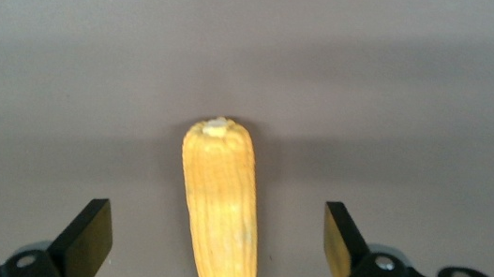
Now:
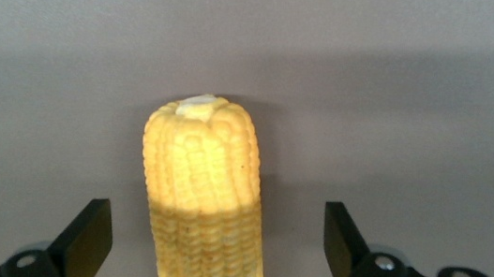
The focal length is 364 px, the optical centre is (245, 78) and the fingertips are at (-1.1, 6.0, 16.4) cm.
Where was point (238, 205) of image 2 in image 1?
[243, 207]
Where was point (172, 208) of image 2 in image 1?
[203, 208]
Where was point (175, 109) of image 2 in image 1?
[202, 129]
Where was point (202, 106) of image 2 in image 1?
[219, 127]
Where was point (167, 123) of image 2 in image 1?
[198, 139]
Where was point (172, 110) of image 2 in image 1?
[199, 130]
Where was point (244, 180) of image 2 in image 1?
[246, 184]
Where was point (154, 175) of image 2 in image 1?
[190, 177]
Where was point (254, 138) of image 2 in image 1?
[252, 151]
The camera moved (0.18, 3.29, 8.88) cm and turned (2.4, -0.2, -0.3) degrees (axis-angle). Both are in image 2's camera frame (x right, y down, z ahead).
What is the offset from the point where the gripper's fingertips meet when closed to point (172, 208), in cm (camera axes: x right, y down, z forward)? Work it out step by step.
In image 1: (203, 208)
Lens distortion: small
Corrected for the turn = (203, 208) rotated by (-2.4, 0.2, 0.3) degrees = (203, 225)
Disparity in x = 203 − 172 = 31 px
Pixels from centre = 203 − 245 = -42 px
Depth = (focal length × move right − pixels from centre × move ahead) ÷ disparity = (364 × 0.18 − (-42) × 8.88) ÷ 31 = (65.52 − (-372.96)) ÷ 31 = 438.48 ÷ 31 = 14.1 cm
Right of the camera = (x − centre x) × depth ÷ focal length = (172 − 245) × 14.1 ÷ 364 = -2.8 cm
Down from the camera = (y − centre y) × depth ÷ focal length = (208 − 78) × 14.1 ÷ 364 = 5.0 cm
From the fingertips = (right, down, depth) − fingertips = (-2.8, 5.0, 14.1) − (-1.1, 6.0, 16.4) = (-1.7, -1.0, -2.3) cm
If I closed now, would that point be between the fingertips? maybe
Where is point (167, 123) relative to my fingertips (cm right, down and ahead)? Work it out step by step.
In image 1: (198, 139)
Lens distortion: small
Corrected for the turn = (198, 139) rotated by (-2.4, 0.2, 0.3) degrees = (199, 155)
Disparity in x = 199 − 167 = 32 px
Pixels from centre = 199 − 245 = -46 px
Depth = (focal length × move right − pixels from centre × move ahead) ÷ disparity = (364 × 0.18 − (-46) × 8.88) ÷ 32 = (65.52 − (-408.48)) ÷ 32 = 474 ÷ 32 = 14.8 cm
Right of the camera = (x − centre x) × depth ÷ focal length = (167 − 245) × 14.8 ÷ 364 = -3.2 cm
Down from the camera = (y − centre y) × depth ÷ focal length = (123 − 78) × 14.8 ÷ 364 = 1.8 cm
From the fingertips = (right, down, depth) − fingertips = (-3.2, 1.8, 14.8) − (-1.1, 6.0, 16.4) = (-2.1, -4.2, -1.6) cm
If I closed now, would that point be between the fingertips? no
